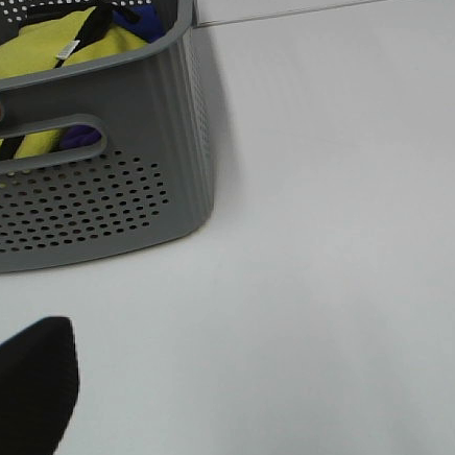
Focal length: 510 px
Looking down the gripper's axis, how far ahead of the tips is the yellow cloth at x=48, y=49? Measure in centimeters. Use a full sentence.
Measured along the approach axis, the fingertips are short of the yellow cloth at x=48, y=49 by 38.9 centimeters.
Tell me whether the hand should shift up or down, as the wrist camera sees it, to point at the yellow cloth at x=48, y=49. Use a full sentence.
Seen from the hand camera, aiming at the yellow cloth at x=48, y=49 calls for a shift up.
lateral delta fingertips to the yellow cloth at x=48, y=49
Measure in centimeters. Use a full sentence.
Seen from the wrist camera, the yellow cloth at x=48, y=49 is offset from the fingertips by 19.7 centimeters left.
